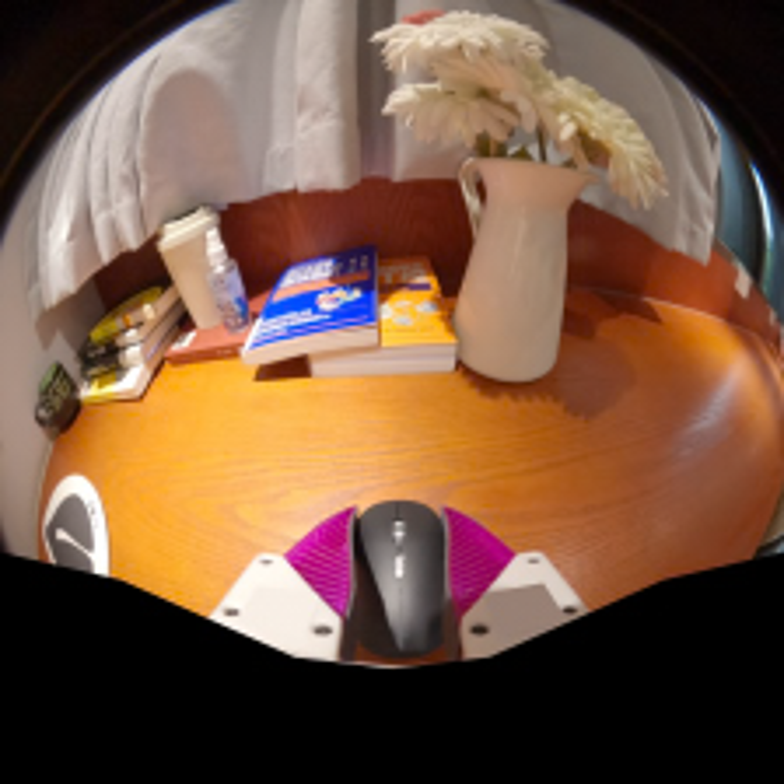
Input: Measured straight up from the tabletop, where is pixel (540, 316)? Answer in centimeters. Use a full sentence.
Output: Measured up from the tabletop, pixel (540, 316) is at 7.5cm.
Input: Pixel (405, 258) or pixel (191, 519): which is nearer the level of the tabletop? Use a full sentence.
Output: The one that's lower is pixel (191, 519).
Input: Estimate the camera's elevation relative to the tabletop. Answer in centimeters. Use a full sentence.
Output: The camera is 22.2cm above the tabletop.
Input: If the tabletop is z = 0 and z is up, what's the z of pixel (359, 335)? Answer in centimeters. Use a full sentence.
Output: Measured up from the tabletop, pixel (359, 335) is at 5.2cm.
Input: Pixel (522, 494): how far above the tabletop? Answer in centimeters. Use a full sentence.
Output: Measured up from the tabletop, pixel (522, 494) is at 0.0cm.
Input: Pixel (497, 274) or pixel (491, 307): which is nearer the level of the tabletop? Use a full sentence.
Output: Of pixel (497, 274) and pixel (491, 307), pixel (491, 307) is lower.
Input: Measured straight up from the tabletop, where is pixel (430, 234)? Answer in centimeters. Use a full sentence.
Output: Relative to the tabletop, the height of pixel (430, 234) is 7.8cm.
